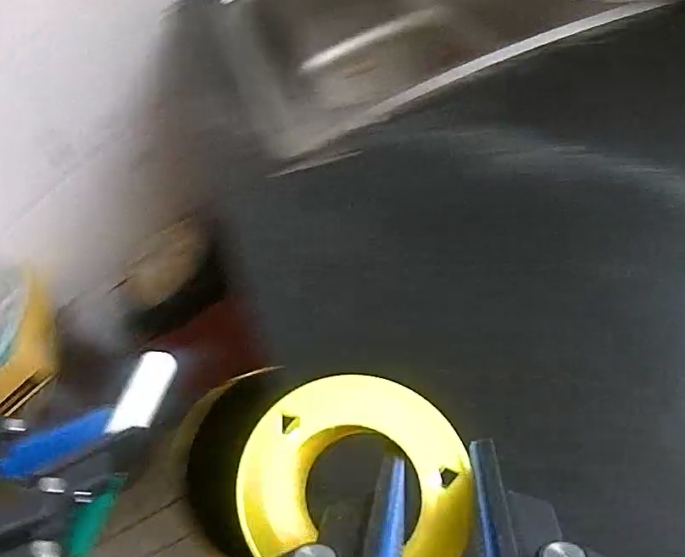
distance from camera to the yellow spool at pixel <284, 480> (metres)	0.120
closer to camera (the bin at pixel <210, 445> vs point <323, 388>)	point <323, 388>
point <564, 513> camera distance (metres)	0.201
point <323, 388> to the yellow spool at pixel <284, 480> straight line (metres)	0.025
